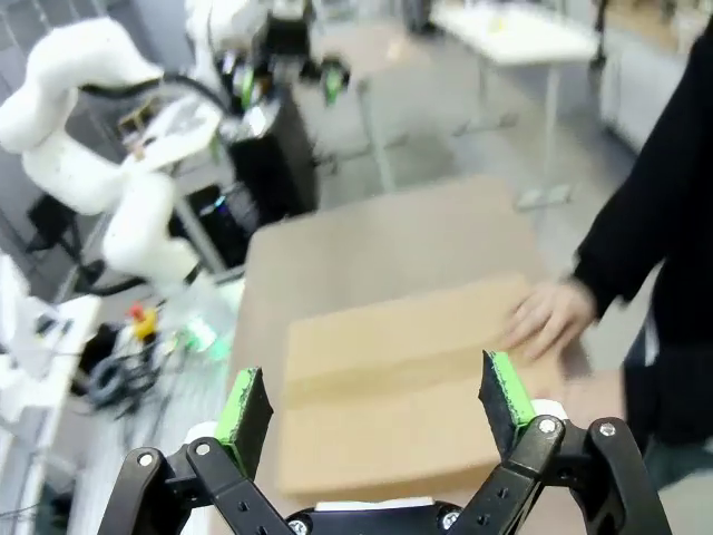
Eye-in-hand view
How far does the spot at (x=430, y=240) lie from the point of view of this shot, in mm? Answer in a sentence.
From where the picture was taken, the spot at (x=430, y=240) is about 784 mm away.
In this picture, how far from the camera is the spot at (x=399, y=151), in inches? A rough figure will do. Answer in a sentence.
The spot at (x=399, y=151) has a depth from the camera of 106 in.
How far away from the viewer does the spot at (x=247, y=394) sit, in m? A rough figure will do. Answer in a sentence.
The spot at (x=247, y=394) has a depth from the camera of 0.12 m.
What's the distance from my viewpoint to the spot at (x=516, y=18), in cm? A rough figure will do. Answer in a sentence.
Seen from the camera, the spot at (x=516, y=18) lies at a depth of 180 cm.
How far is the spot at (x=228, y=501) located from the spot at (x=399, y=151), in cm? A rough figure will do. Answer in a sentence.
The segment joining the spot at (x=228, y=501) and the spot at (x=399, y=151) has a length of 279 cm.
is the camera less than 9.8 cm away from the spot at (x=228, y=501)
yep
